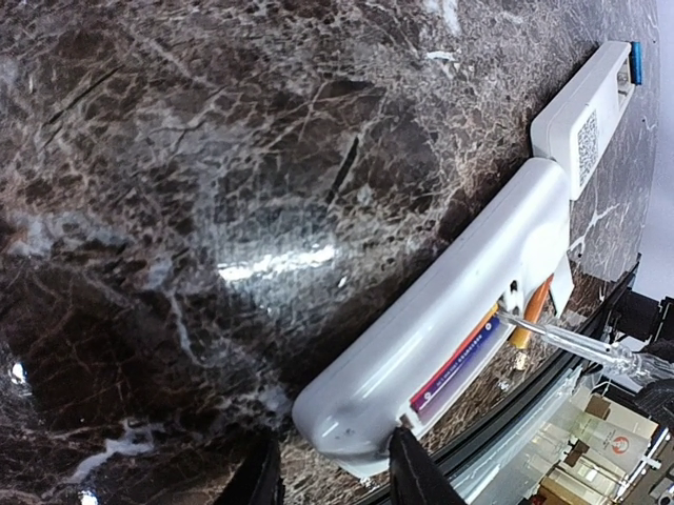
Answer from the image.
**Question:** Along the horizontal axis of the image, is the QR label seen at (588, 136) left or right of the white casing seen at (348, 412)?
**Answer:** Right.

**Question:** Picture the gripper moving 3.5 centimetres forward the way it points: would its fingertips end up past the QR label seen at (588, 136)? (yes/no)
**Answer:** No.

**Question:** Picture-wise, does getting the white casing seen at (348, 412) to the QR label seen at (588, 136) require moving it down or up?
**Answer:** Up.

